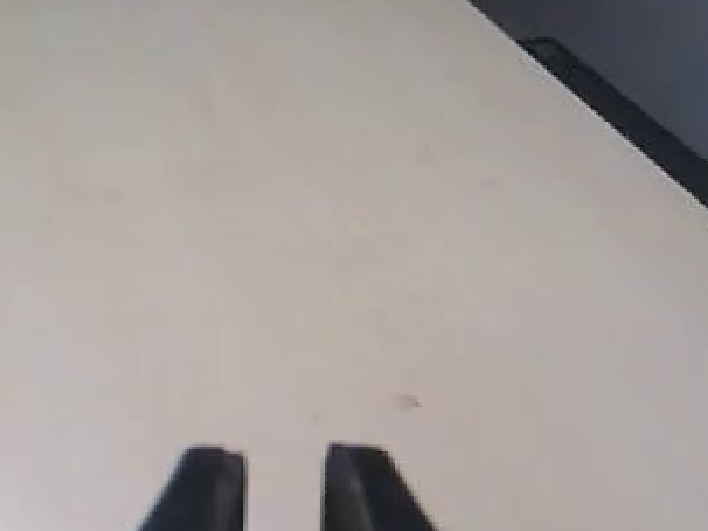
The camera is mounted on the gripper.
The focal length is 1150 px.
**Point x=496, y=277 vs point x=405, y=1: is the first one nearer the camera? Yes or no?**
yes

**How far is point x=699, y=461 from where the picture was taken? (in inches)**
15.8

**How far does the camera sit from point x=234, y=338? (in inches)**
16.4

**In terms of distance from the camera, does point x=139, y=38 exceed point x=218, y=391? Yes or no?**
yes

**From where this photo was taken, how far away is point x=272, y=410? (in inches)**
15.3

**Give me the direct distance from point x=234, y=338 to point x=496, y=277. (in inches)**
4.6

